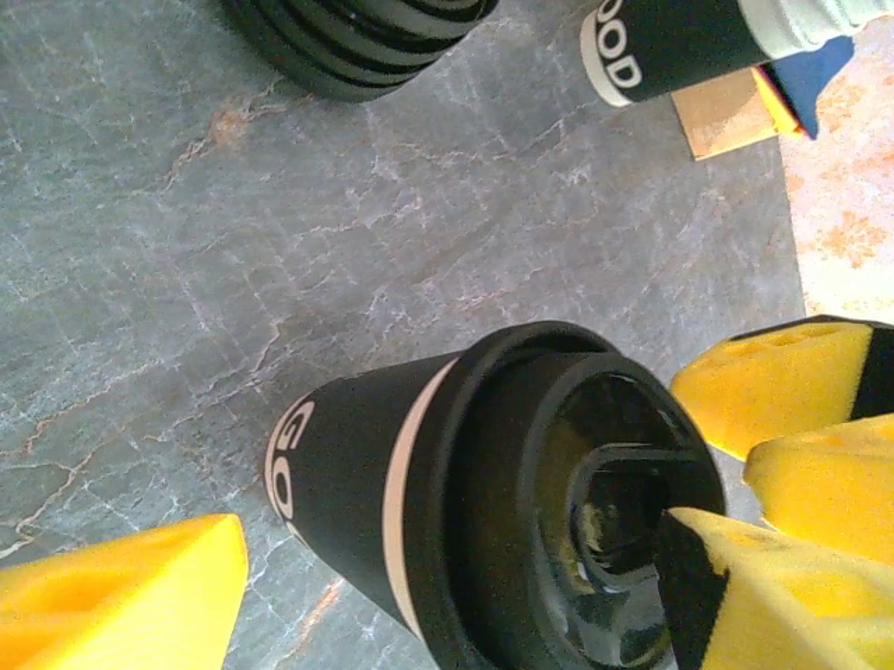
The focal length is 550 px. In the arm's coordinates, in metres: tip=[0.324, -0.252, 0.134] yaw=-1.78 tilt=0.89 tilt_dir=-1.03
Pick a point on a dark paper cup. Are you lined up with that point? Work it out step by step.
Dark paper cup: pixel (485, 487)
Where the gripper would land if lowered vertically: (395, 525)
Offset right in the picture ~ 0.013 m
Offset up in the picture ~ 0.007 m
Picture right, in the arm's axes = (cos(yaw), sin(yaw)) = (cos(-1.78), sin(-1.78)) = (-0.208, -0.978)
Picture up, in the arm's axes = (-sin(yaw), cos(yaw)) = (0.978, -0.208)
Move = offset right * picture right + offset up * picture up = 0.013 * (-0.208, -0.978) + 0.007 * (0.978, -0.208) = (0.004, -0.014) m
New position = tip + move = (0.324, -0.252) + (0.004, -0.014) = (0.328, -0.266) m
Length of the move = sqrt(0.004**2 + (-0.014)**2) = 0.015 m
Lined up (within 0.02 m)? 0.015 < 0.02, so yes
